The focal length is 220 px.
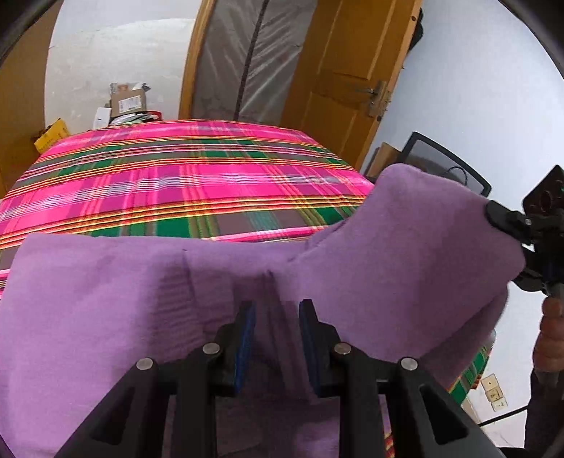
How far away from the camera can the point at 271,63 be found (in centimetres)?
136.9

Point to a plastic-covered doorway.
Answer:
[251,55]

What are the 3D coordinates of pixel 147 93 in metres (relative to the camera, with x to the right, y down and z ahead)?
(-0.770, -0.813, 0.940)

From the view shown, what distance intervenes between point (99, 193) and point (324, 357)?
0.311 meters

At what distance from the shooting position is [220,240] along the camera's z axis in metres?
0.212

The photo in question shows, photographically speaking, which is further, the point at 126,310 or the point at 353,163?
the point at 353,163

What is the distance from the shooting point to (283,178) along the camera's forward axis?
354mm

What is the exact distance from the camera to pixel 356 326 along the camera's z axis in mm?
132

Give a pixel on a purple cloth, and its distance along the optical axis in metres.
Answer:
[135, 301], 0.112 metres

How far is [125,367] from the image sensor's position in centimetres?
8.1

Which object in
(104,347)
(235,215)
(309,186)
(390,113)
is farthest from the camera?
(390,113)

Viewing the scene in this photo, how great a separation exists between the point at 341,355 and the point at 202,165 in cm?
32.6

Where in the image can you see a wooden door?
(356, 66)

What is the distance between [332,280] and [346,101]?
43.87 inches

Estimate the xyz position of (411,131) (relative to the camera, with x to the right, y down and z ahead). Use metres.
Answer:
(0.666, -0.520, 0.930)

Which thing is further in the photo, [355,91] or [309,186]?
[355,91]

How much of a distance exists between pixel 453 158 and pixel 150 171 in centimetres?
99.5

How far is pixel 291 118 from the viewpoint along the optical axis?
1.568m

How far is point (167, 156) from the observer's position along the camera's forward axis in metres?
0.326

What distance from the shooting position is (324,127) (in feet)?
3.862
